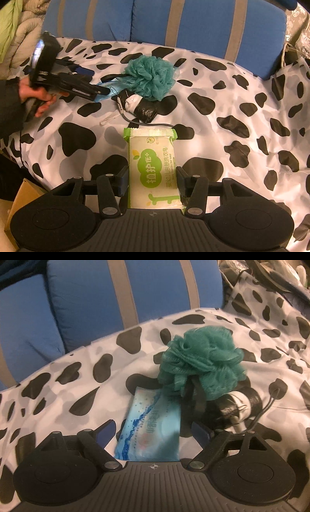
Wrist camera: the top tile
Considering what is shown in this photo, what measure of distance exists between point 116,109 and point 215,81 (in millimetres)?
277

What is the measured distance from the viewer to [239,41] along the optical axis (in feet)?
1.131

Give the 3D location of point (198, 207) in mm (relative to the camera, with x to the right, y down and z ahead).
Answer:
(21, 34, 60)

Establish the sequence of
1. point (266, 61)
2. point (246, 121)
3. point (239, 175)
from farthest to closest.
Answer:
point (266, 61), point (246, 121), point (239, 175)

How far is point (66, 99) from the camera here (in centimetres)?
34.2

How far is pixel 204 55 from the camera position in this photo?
43.3 cm

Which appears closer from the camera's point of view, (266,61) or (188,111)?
(188,111)

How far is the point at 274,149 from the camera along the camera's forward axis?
25.9 cm

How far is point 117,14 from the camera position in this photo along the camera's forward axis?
44.0 cm

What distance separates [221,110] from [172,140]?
22.3cm

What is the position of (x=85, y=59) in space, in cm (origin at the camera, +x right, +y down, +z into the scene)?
(-25.2, -27.9, 44.7)

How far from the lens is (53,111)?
31.1 cm

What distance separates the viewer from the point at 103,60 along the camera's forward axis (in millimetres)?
441

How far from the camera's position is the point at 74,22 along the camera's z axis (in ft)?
1.537

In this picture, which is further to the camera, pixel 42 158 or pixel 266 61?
pixel 266 61

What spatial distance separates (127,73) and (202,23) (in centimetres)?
32.5

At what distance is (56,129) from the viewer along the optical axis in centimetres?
28.8

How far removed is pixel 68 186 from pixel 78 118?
27.1 centimetres

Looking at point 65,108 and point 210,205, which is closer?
point 210,205

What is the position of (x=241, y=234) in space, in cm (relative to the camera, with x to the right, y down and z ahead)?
(3.4, 3.8, 3.7)

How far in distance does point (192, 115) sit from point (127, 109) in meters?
0.139

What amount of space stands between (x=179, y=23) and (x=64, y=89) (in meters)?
0.432

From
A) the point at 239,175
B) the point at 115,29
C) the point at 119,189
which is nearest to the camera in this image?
the point at 119,189
